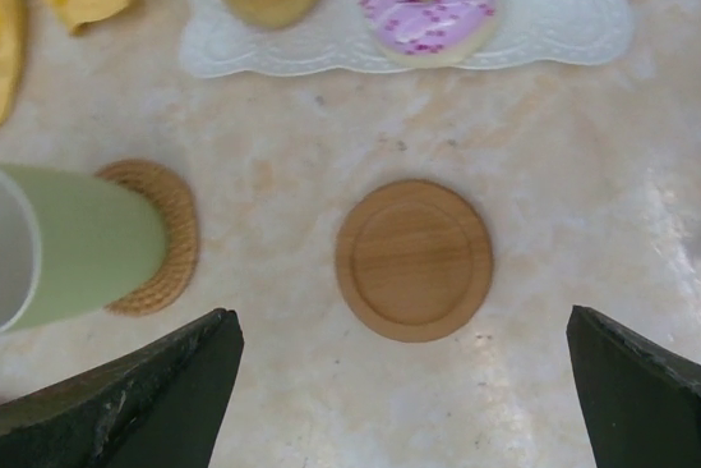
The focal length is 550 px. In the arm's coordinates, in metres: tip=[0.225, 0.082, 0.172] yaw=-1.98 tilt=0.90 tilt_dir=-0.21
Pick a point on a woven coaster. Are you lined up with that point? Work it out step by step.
Woven coaster: pixel (133, 174)
Going straight down, the gripper lands at: (477, 283)
Error right in the image ≈ -0.218 m
Error up in the image ≈ 0.063 m
Image right, in the arm's axes = (cos(yaw), sin(yaw)) = (cos(-1.98), sin(-1.98)) = (-0.398, -0.917)
Image up, in the arm's axes = (-sin(yaw), cos(yaw)) = (0.917, -0.398)
Move = error right * image right + error up * image up = -0.218 * (-0.398, -0.917) + 0.063 * (0.917, -0.398) = (0.145, 0.175) m
Goal = tip + move = (0.225, 0.082) + (0.145, 0.175) = (0.370, 0.257) m
Length of the move = sqrt(0.145^2 + 0.175^2) = 0.227 m
Lined up (within 0.02 m)? 0.227 >= 0.02, so no
